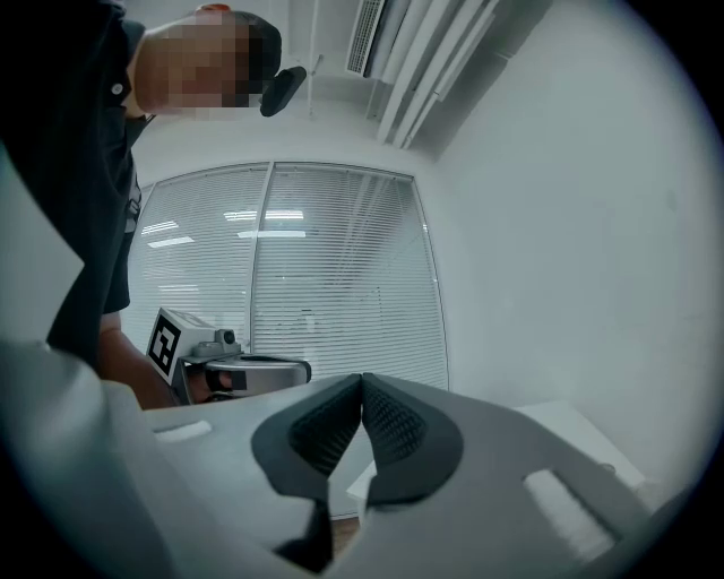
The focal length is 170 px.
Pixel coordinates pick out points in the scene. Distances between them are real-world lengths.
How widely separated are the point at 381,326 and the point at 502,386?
2.704 feet

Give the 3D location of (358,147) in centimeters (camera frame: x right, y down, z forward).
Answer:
(-4.1, -116.8, 119.2)

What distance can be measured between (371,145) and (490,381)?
6.584 feet

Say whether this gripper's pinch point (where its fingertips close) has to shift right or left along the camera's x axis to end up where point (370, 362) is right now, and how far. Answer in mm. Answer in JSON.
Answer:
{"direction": "right", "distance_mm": 47}

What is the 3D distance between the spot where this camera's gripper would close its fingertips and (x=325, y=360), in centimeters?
79.1

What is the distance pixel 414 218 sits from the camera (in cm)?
115.8

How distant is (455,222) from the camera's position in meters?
1.203

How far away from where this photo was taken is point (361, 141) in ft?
4.007

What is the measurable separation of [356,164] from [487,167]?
0.918 meters

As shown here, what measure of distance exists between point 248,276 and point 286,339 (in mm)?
389

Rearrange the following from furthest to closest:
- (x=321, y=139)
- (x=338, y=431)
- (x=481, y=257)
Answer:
(x=321, y=139)
(x=481, y=257)
(x=338, y=431)

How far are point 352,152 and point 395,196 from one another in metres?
0.524

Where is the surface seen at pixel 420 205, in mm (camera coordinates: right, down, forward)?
(433, -623, 1185)

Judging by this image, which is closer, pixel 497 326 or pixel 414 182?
pixel 497 326

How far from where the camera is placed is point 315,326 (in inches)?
33.13

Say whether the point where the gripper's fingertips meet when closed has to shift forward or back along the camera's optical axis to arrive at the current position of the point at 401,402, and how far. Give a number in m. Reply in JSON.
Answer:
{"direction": "back", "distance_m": 0.038}

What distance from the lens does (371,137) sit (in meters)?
1.267

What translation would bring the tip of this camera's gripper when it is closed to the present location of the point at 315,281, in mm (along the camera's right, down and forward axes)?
(-249, -89, 790)

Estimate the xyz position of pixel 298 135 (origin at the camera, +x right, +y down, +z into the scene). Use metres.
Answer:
(-0.548, -1.293, 1.112)

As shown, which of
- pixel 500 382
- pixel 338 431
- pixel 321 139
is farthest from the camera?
pixel 321 139

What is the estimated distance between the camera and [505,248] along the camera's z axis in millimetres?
814

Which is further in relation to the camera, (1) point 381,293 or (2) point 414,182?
(2) point 414,182

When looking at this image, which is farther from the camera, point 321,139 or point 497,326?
point 321,139

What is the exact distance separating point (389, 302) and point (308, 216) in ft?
2.339

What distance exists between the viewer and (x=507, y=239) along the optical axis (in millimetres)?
796

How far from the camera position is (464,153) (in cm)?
101.0

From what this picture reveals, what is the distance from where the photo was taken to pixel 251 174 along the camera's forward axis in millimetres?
965
